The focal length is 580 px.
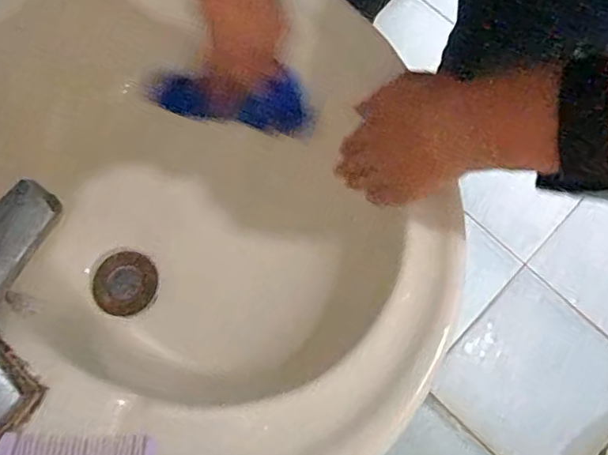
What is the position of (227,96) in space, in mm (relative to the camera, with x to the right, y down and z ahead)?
(-72, -124, 532)

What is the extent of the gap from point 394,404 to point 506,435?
31.35 inches

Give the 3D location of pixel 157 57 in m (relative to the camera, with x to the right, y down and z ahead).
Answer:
(-0.139, -0.163, 0.538)

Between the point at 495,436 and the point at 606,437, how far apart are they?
0.650ft

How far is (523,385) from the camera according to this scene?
3.550 feet

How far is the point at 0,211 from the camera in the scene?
341 millimetres

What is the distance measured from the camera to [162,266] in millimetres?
550

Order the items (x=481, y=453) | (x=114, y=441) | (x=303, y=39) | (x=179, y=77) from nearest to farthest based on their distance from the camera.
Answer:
(x=114, y=441), (x=303, y=39), (x=179, y=77), (x=481, y=453)

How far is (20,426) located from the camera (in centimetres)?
37.4

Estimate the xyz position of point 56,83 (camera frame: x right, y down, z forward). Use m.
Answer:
(-0.221, -0.130, 0.508)

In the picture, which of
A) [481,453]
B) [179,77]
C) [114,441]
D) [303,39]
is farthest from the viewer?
[481,453]

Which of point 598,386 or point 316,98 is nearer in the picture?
point 316,98

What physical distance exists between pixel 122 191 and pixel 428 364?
329 millimetres

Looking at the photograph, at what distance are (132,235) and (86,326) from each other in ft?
0.297

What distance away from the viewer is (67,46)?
502 millimetres

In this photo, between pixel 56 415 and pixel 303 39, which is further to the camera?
pixel 303 39

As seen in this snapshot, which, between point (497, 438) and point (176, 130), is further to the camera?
point (497, 438)

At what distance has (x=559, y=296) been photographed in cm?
111.5

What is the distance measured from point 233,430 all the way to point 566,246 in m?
0.954

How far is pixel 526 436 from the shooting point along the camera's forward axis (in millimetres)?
1058

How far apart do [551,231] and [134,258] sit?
2.874 ft

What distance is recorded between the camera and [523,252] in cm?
113.9

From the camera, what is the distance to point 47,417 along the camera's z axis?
1.234 ft
